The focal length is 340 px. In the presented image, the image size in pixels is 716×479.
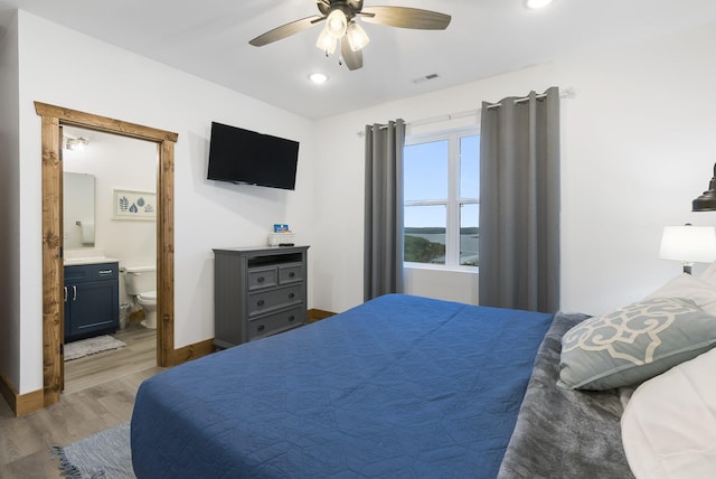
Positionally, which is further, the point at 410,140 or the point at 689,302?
the point at 410,140

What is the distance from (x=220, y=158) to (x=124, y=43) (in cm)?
106

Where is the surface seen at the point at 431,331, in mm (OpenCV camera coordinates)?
(370, 466, 1693)

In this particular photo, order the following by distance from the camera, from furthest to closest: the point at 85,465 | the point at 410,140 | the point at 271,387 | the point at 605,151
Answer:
1. the point at 410,140
2. the point at 605,151
3. the point at 85,465
4. the point at 271,387

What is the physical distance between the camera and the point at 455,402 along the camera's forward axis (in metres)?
1.02

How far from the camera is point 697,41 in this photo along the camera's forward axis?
2354 mm

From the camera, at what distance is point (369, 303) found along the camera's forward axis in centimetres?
224

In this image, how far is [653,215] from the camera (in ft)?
8.16

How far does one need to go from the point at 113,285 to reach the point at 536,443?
426cm

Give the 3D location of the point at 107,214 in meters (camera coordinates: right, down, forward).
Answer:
(-3.02, -0.30, 4.05)

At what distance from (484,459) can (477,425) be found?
5.1 inches

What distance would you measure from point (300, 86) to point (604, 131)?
2.69 meters

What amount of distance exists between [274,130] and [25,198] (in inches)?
90.7

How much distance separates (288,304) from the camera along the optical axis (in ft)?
11.4

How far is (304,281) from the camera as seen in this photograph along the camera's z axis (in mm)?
3658

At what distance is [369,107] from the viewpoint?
390 centimetres

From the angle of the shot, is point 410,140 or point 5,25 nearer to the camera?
point 5,25

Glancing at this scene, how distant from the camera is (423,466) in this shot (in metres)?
0.75

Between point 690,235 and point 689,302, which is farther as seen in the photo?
point 690,235

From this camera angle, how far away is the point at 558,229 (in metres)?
2.75

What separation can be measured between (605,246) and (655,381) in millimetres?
2228

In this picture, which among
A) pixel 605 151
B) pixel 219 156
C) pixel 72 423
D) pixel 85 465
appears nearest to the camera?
pixel 85 465

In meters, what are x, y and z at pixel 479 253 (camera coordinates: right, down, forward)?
(1.13, 0.13, 3.12)
